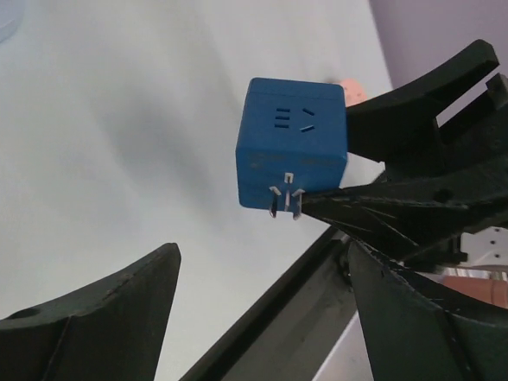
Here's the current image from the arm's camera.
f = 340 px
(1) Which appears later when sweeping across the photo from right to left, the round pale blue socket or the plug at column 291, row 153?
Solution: The round pale blue socket
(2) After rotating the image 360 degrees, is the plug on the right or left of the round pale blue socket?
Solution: Right
